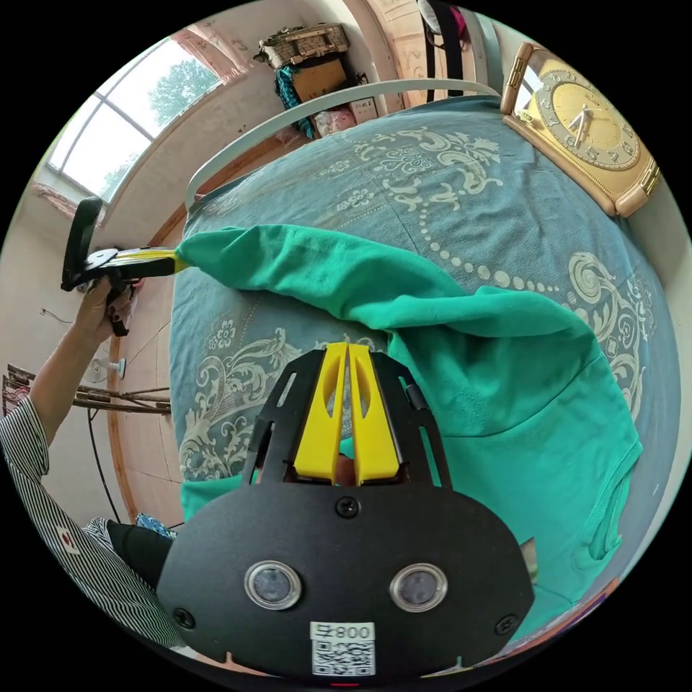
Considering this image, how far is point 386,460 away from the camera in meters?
0.062

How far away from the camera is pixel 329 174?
259 millimetres

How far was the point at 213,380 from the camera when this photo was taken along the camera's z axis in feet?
0.787

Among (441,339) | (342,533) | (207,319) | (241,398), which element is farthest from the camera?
(207,319)

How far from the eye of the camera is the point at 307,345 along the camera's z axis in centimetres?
20.9

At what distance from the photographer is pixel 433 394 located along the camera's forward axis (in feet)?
0.495

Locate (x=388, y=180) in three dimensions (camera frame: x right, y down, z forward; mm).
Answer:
(57, -245, 224)

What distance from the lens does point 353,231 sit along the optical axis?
8.73 inches

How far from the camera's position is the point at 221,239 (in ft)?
0.688

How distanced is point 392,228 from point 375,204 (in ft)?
0.174

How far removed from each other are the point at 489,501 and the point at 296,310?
27.9cm

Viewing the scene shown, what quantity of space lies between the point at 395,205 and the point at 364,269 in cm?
12.9

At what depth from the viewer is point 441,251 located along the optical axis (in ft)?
0.612

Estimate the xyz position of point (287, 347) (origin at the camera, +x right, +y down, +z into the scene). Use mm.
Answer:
(-67, -5, 215)

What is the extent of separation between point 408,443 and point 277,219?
0.337 meters

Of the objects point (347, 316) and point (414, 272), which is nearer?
point (414, 272)

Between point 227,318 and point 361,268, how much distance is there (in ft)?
0.660

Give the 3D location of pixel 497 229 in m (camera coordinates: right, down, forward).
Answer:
(0.174, -0.143, 0.171)

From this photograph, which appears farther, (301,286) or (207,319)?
(207,319)

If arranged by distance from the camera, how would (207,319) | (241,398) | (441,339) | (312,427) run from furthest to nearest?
(207,319), (241,398), (441,339), (312,427)

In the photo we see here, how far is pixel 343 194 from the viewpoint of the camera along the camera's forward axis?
240 mm

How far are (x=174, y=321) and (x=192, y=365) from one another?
0.128 meters

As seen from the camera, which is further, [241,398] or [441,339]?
[241,398]
